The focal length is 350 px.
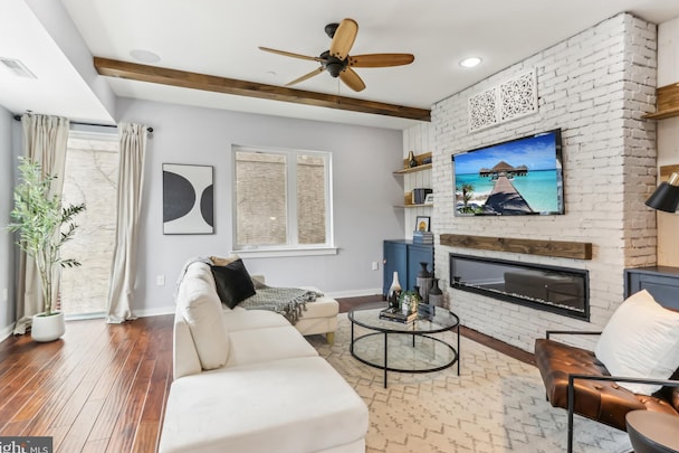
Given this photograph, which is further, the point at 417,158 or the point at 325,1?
the point at 417,158

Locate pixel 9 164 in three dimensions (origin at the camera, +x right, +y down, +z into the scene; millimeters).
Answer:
(-3501, -652, 3646)

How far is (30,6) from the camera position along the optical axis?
1.91 m

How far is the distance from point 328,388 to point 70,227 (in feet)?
11.7

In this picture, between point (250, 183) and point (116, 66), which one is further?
point (250, 183)

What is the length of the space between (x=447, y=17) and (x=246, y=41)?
1670 millimetres

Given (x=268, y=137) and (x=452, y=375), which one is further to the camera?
(x=268, y=137)

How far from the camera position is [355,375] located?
2.71 meters

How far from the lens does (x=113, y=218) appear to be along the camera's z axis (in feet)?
14.2

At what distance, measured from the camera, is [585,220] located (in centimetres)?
288

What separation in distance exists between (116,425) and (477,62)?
4.07 m

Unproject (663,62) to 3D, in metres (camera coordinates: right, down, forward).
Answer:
(2.48, -1.26, 2.72)

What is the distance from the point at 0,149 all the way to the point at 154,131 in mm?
1462

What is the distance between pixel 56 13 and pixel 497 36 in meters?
3.30

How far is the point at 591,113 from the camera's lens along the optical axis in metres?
2.82

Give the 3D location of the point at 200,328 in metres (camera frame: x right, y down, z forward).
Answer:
(-0.72, 0.52, 1.80)

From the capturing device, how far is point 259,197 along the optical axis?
16.2 feet

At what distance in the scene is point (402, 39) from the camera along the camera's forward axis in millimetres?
3023

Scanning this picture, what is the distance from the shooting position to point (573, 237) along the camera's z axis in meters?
2.98

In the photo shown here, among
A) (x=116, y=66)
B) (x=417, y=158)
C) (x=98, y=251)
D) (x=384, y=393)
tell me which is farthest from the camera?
(x=417, y=158)

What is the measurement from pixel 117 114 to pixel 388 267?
4214 millimetres

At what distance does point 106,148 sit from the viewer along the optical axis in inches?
170

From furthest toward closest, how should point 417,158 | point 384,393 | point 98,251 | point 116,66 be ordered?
point 417,158 > point 98,251 > point 116,66 > point 384,393
